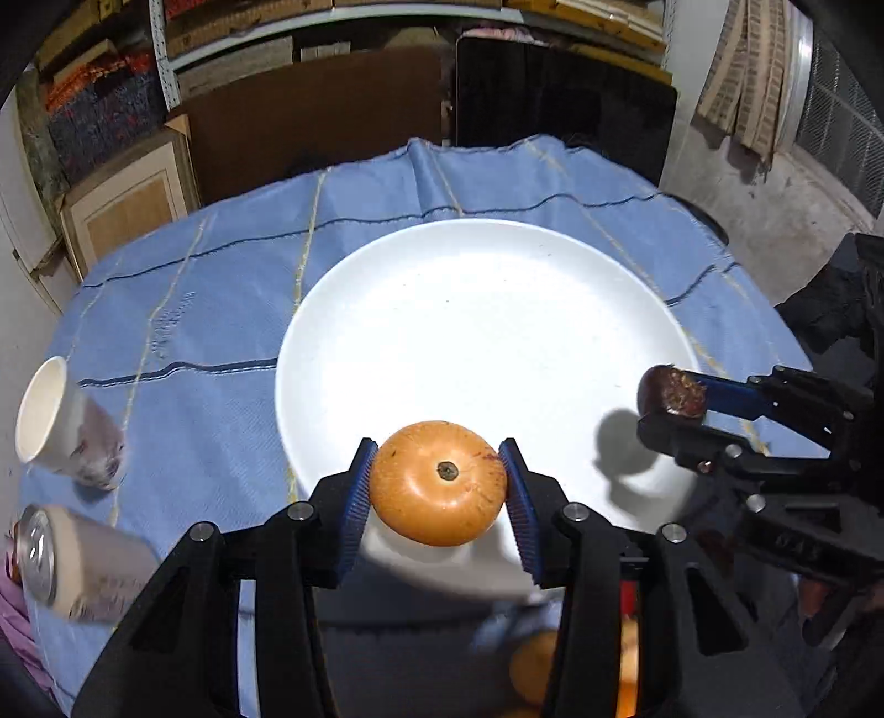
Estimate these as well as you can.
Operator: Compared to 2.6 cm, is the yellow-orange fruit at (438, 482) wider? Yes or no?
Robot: yes
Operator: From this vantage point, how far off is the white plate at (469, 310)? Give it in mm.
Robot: 240 mm
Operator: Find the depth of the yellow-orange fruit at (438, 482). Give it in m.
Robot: 0.095 m
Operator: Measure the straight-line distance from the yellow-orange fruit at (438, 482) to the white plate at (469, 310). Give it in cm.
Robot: 16.4 cm
